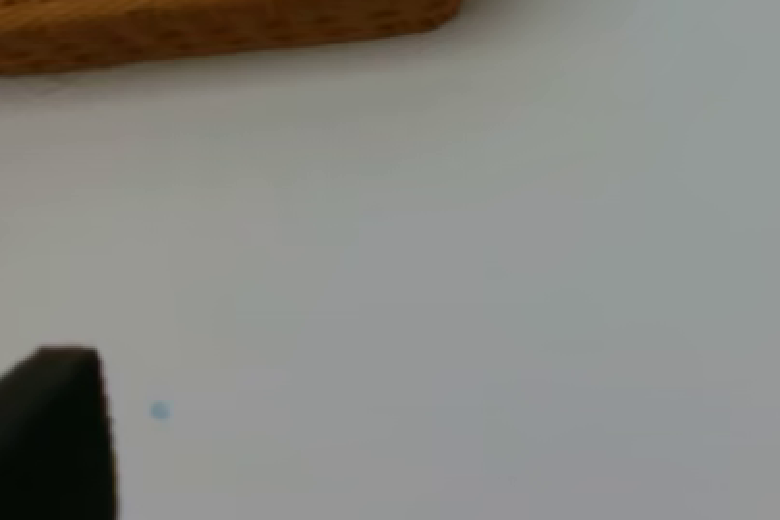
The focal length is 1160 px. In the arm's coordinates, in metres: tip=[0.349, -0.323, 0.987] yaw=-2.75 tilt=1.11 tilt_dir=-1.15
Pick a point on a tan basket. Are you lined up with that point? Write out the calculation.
Tan basket: at (195, 24)
Spot straight below the gripper: below the picture
Offset right in the picture ≈ -0.152 m
Offset up in the picture ≈ 0.324 m
Picture right, in the arm's axes = (cos(yaw), sin(yaw)) = (cos(-2.75), sin(-2.75)) = (-0.924, -0.382)
Picture up, in the arm's axes = (-sin(yaw), cos(yaw)) = (0.382, -0.924)
Move = offset right × picture right + offset up × picture up = -0.152 × (-0.924, -0.382) + 0.324 × (0.382, -0.924) = (0.264, -0.241) m
New position = tip + move = (0.349, -0.323) + (0.264, -0.241) = (0.613, -0.564) m
Length of the move = √(0.264² + (-0.241)²) = 0.357 m
Lined up (within 0.02 m)? 0.357 ≥ 0.02, so no
